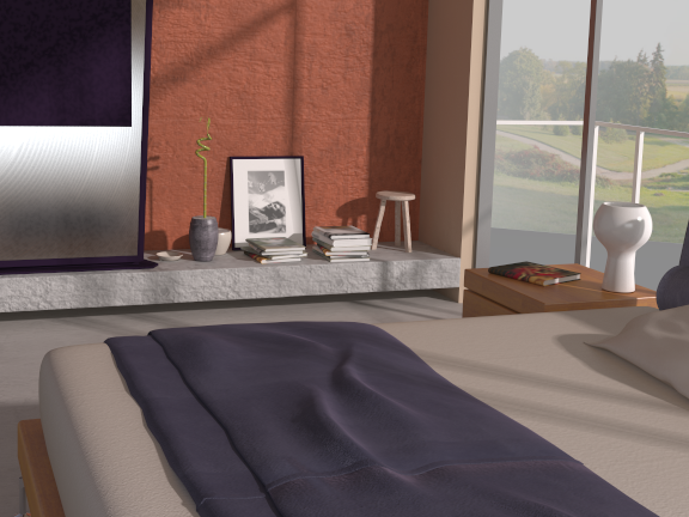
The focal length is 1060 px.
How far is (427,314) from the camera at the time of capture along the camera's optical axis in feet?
19.9

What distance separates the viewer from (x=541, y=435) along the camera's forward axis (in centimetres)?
260

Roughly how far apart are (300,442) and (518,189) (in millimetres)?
21150

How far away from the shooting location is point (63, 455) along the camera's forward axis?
8.28 ft

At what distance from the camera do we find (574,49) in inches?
874

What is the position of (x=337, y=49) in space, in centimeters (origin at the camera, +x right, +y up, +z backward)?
(-4, 126, -636)

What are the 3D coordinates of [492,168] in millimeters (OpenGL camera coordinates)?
(866, 531, -6219)

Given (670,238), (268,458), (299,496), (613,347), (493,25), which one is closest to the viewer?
(299,496)

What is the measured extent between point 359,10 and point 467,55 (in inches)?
29.6

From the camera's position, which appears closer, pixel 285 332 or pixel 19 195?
pixel 285 332

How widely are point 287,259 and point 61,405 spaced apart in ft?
10.8

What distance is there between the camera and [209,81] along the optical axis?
6111mm

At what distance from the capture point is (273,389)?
275 cm

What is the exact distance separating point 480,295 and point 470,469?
219 centimetres

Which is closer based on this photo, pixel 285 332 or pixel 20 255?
pixel 285 332

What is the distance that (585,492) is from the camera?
223 centimetres

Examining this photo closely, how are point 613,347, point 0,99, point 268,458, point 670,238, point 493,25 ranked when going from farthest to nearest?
1. point 670,238
2. point 493,25
3. point 0,99
4. point 613,347
5. point 268,458

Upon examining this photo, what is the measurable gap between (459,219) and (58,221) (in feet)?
7.58

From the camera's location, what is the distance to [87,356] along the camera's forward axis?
3.09 m

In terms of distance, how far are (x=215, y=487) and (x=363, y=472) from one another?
11.9 inches

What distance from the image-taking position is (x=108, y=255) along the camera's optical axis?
18.4 feet

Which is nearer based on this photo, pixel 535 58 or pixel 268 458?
pixel 268 458

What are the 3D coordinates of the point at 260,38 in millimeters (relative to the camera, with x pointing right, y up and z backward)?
(-497, 1293, -6170)
